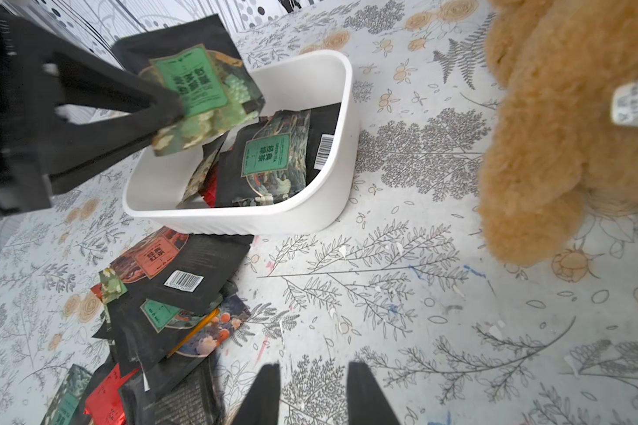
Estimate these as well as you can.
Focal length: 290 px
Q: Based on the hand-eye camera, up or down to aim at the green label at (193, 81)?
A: Nudge it up.
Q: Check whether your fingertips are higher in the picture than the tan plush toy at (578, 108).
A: No.
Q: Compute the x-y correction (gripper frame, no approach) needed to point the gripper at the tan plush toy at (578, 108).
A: 99 millimeters to the right and 71 millimeters up, then it's aligned.
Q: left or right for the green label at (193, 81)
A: My answer: left.
